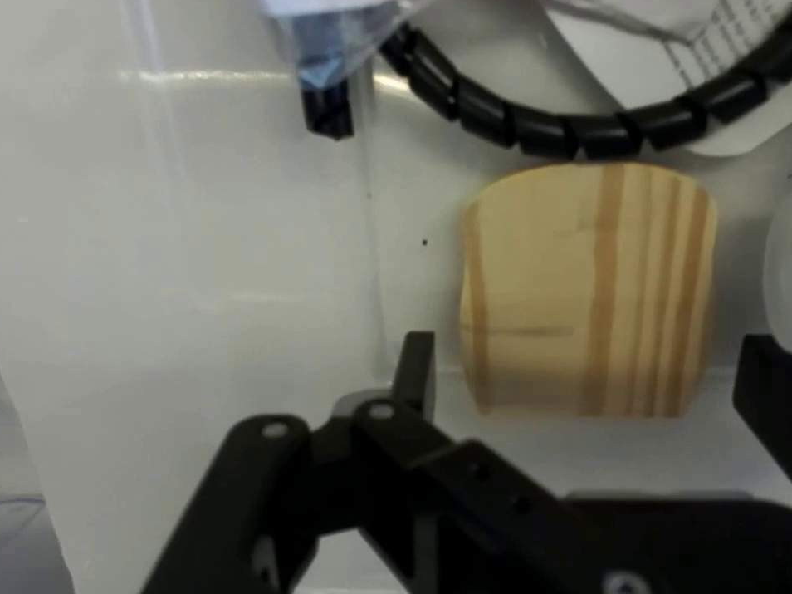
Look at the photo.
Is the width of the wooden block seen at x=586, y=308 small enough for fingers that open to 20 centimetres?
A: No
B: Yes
B
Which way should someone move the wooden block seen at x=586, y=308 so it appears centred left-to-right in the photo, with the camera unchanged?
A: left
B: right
A
